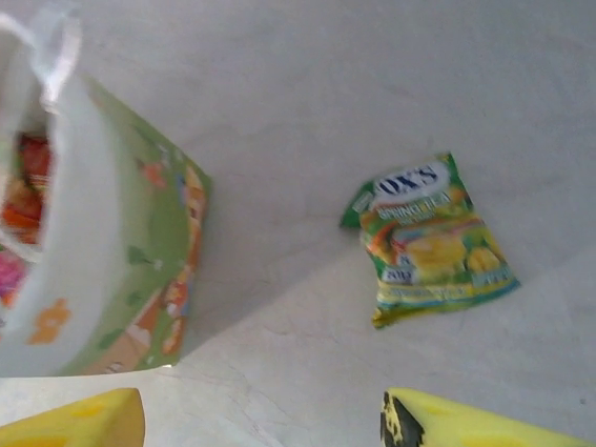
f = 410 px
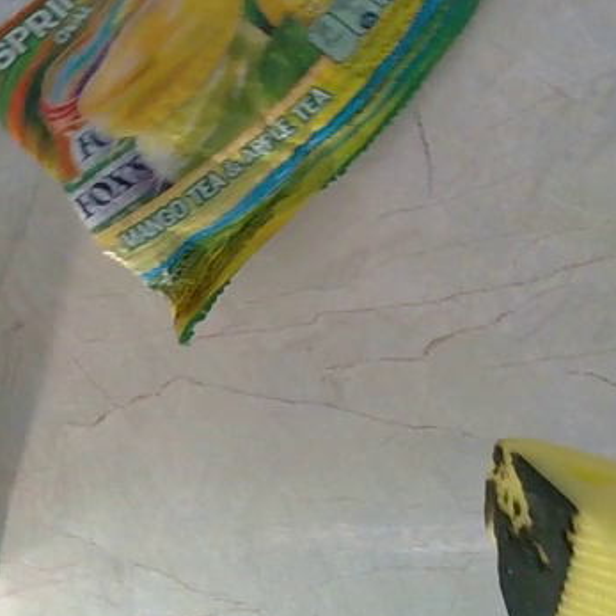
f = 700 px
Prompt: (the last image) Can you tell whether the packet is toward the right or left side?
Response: left

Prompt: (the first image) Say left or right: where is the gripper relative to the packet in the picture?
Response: left

